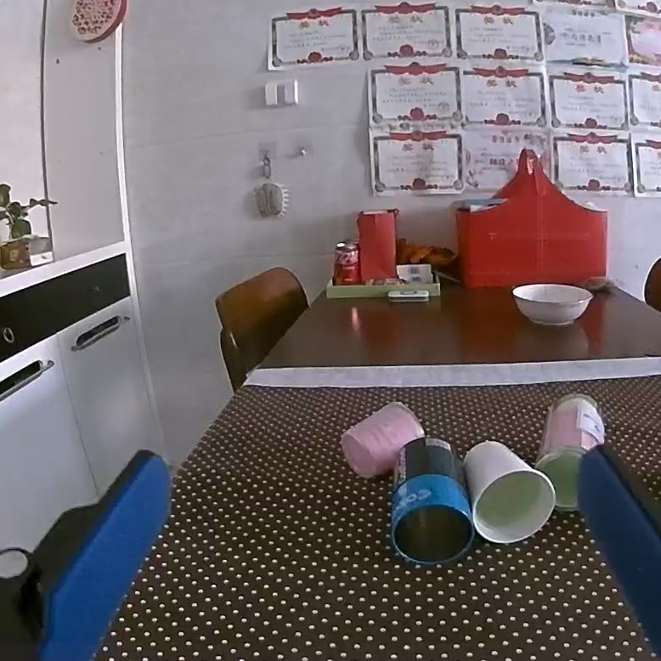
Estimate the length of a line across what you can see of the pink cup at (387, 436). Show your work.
Real size ≈ 8.6 cm
Edges: (347, 462), (417, 418)
Apparent size = √((417 - 347)² + (462 - 418)²) = 83 px
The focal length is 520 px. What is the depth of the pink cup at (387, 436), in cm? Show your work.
Distance from the camera = focal length × real size / apparent size = 520 × 8.6 / 83 = 53.9 cm
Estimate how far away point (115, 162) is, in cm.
156.6
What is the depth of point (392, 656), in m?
0.302
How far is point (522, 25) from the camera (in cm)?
139.7
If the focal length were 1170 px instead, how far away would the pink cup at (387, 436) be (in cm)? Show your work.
Distance from the camera = focal length × real size / apparent size = 1170 × 8.6 / 83 = 121.2 cm
